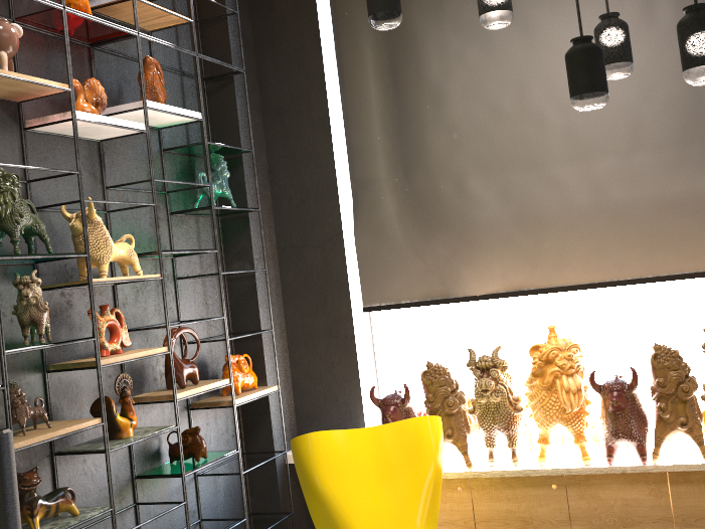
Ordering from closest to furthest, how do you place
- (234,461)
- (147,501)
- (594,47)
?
(594,47), (147,501), (234,461)

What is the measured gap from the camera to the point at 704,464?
3.85 metres

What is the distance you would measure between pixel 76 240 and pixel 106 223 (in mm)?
430

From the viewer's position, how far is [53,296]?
3.80m

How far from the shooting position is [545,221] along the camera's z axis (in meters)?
4.71

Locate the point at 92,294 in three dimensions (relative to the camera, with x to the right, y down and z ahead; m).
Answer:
(-1.04, 0.12, 3.61)

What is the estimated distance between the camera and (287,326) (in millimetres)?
5318

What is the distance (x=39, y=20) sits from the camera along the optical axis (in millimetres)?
3787

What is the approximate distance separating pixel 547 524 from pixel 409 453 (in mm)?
888

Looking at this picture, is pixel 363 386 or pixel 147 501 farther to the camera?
pixel 363 386

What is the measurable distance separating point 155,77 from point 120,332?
1.23m

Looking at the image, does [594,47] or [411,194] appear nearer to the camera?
[594,47]

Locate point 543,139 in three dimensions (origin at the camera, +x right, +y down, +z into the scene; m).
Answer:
(1.02, -0.67, 4.71)

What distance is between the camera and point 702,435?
387 centimetres

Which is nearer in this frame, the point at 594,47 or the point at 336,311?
the point at 594,47

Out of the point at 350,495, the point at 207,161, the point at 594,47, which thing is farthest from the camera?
the point at 207,161

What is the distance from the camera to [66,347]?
3845 mm

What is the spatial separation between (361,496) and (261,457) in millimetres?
1490

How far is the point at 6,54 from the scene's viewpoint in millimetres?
3390

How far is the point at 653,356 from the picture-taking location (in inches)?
153

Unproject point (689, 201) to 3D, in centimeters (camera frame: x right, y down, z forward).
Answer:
(170, -32, 443)

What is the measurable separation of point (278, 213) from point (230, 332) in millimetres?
764

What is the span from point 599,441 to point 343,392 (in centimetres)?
152
